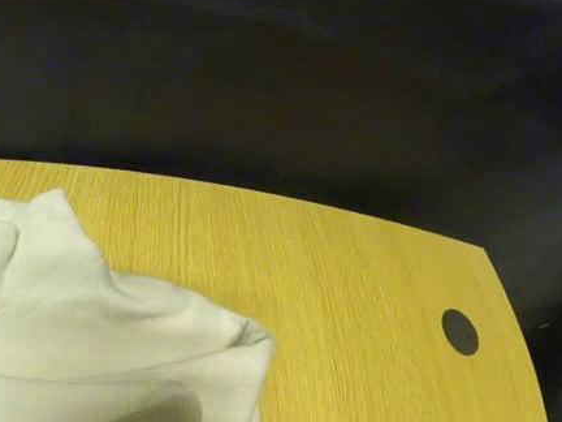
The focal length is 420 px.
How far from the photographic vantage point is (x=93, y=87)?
29.8 centimetres

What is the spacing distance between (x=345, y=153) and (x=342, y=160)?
0.43 inches

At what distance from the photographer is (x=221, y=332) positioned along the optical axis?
0.757 feet

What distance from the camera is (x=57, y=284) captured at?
218 millimetres

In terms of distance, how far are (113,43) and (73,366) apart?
0.843ft

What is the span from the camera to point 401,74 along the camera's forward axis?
34.2 centimetres

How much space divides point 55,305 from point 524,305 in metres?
0.61

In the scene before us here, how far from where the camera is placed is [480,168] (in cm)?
44.8

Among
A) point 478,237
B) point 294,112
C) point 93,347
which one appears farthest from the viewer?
point 478,237

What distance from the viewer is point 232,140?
371mm

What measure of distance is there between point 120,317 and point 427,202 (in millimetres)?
385

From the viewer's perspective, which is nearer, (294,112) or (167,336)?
(167,336)

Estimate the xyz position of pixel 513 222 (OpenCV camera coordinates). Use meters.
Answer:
(0.307, -0.007, 0.491)

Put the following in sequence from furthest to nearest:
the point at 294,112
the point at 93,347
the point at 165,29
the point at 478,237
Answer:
1. the point at 478,237
2. the point at 294,112
3. the point at 165,29
4. the point at 93,347

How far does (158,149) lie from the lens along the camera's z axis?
362 millimetres

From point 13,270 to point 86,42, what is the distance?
19.7cm

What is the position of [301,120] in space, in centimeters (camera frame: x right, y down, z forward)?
(2.1, -9.2, 36.8)

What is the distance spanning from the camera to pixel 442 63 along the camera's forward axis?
13.19 inches

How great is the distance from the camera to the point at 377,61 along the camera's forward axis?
32.8cm

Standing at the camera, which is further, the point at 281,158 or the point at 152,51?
the point at 281,158

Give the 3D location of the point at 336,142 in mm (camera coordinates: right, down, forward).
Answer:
(55, -75, 395)

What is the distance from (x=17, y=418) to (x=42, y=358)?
0.04 metres

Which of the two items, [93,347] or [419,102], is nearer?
[93,347]
